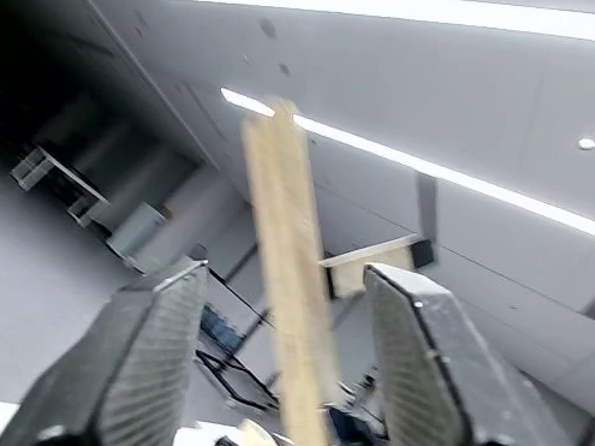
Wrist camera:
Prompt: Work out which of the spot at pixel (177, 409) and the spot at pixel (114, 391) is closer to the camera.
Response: the spot at pixel (114, 391)

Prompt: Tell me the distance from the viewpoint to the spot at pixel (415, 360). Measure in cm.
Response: roughly 6.2cm

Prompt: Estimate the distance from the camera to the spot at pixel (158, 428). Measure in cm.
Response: roughly 6.8cm

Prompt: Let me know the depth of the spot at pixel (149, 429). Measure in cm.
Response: roughly 6.4cm

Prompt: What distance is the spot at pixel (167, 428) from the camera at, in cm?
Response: roughly 7.2cm

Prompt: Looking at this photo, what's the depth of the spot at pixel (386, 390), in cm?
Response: roughly 7.7cm

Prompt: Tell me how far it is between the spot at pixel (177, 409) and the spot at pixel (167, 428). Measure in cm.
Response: roughly 0.6cm

